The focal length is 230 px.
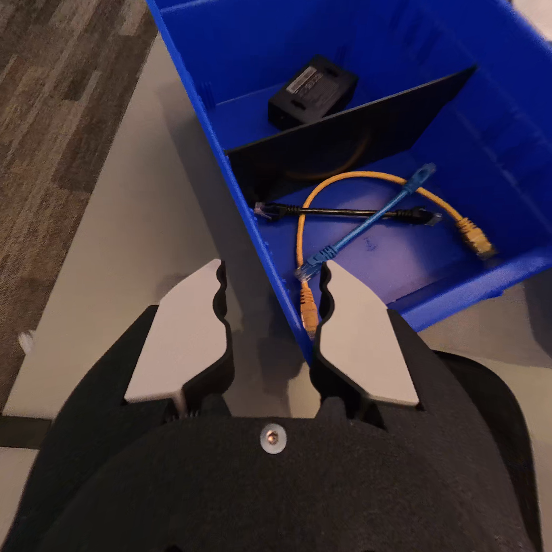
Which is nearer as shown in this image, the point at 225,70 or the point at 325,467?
the point at 325,467

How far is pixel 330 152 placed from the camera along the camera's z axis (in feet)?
0.611

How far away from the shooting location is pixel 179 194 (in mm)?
222

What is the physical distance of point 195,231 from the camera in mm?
213

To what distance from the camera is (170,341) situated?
7.6 centimetres

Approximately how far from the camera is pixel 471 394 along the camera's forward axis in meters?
0.166

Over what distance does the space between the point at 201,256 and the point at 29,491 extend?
0.174 m

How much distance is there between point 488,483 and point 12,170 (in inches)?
66.68

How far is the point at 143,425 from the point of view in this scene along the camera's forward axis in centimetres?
5.4

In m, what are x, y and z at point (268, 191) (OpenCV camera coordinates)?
(-0.006, -0.073, 0.200)

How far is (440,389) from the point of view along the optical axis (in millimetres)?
64

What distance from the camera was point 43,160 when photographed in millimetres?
1076

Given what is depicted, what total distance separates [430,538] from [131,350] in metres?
0.081

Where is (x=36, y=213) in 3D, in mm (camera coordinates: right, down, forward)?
(-1040, -270, 1006)

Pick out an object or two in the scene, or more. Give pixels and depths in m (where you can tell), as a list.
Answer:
- black switch [312,94]: 0.223 m
- yellow cord [358,174]
- blue bin [492,98]: 0.167 m
- black cord [337,212]
- blue cord [367,222]
- pale bench [125,239]: 0.209 m

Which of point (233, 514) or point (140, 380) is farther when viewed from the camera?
point (140, 380)

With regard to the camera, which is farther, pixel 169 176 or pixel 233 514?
pixel 169 176

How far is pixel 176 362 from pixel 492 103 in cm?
26.1
